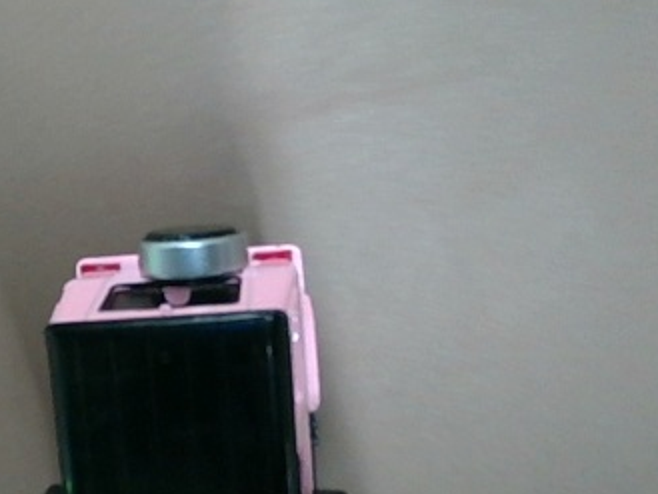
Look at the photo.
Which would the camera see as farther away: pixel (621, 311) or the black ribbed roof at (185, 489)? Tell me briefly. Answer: I think pixel (621, 311).
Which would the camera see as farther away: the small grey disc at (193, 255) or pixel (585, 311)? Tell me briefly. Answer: I think pixel (585, 311).
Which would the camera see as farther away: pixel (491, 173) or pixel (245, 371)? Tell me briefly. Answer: I think pixel (491, 173).
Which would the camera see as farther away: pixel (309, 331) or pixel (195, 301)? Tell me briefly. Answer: I think pixel (309, 331).
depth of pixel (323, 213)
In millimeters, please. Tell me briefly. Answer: 202 millimetres from the camera.
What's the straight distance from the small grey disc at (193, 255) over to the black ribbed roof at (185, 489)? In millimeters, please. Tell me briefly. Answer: About 42 millimetres, straight-line.
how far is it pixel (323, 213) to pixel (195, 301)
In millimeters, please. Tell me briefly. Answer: It comes to 67 millimetres.
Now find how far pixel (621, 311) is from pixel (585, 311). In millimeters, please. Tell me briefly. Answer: Roughly 10 millimetres in a straight line.
